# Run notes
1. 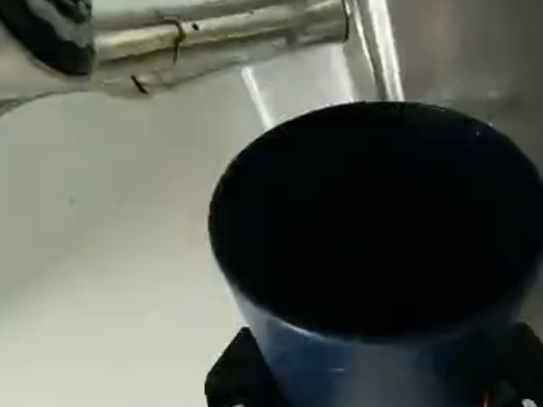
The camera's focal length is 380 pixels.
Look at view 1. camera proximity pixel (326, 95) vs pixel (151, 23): pixel (151, 23)
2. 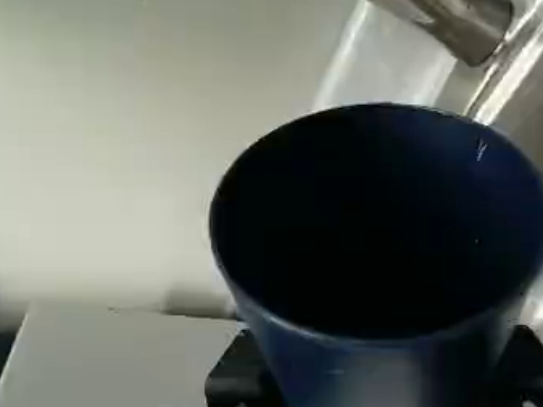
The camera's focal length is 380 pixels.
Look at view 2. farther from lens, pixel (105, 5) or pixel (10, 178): pixel (10, 178)
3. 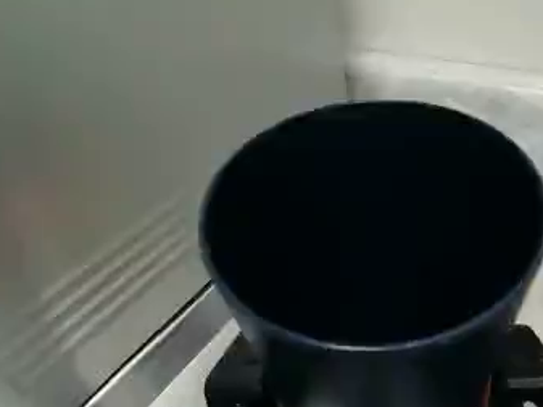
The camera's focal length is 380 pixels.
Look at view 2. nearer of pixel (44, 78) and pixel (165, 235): pixel (44, 78)
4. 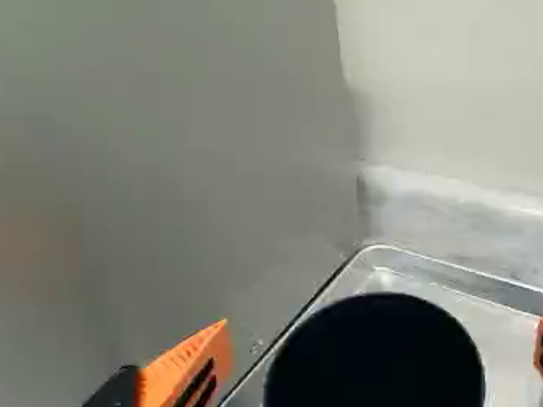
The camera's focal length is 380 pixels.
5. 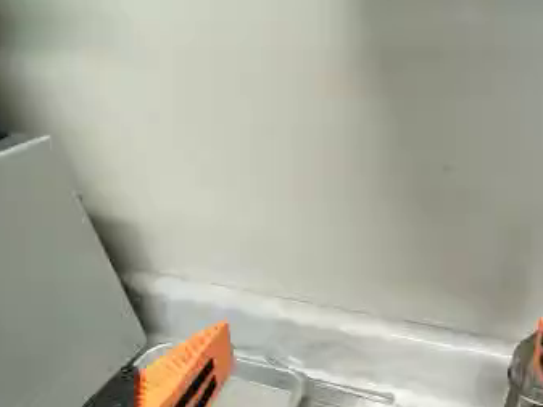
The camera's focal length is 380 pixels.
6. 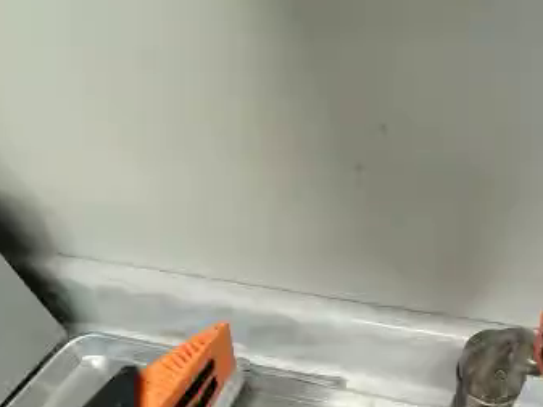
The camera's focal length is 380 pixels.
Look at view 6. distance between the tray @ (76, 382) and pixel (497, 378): 49.1 cm
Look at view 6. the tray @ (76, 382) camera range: 52.2 cm
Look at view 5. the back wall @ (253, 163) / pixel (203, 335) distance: 28.5 cm
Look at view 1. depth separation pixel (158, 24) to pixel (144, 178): 21.6 cm
